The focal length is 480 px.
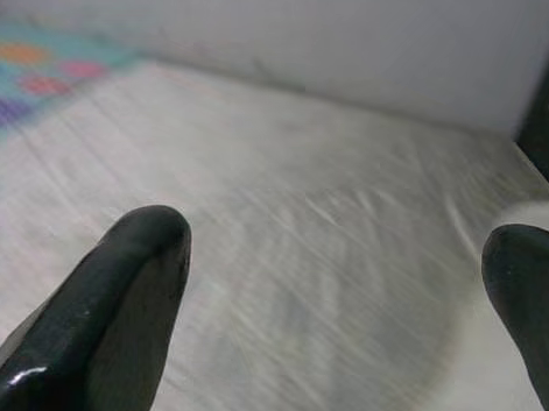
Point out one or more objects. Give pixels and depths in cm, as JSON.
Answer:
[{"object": "pillow", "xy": [480, 394], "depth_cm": 43.6}]

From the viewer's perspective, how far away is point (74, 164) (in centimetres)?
86.6

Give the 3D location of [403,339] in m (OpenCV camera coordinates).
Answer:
(0.173, 0.179, 0.624)

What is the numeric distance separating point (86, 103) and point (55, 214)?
1.499 feet

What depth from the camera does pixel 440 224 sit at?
91.2 cm

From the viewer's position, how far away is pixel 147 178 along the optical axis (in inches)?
34.04

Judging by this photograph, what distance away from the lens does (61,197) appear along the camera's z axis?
30.48 inches

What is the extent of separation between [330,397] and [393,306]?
19.9 centimetres

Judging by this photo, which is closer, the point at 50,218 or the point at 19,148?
the point at 50,218

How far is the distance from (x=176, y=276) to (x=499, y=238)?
65 millimetres

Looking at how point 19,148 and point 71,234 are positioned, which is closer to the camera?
point 71,234

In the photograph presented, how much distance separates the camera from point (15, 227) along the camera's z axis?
27.21 inches

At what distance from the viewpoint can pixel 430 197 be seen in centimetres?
100.5

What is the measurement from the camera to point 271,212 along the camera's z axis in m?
0.836

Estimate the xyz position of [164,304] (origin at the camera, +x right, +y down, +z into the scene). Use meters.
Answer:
(-0.020, 0.018, 0.088)

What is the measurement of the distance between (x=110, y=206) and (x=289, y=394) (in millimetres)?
429

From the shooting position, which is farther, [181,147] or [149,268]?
[181,147]

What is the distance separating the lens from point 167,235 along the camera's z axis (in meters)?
0.088
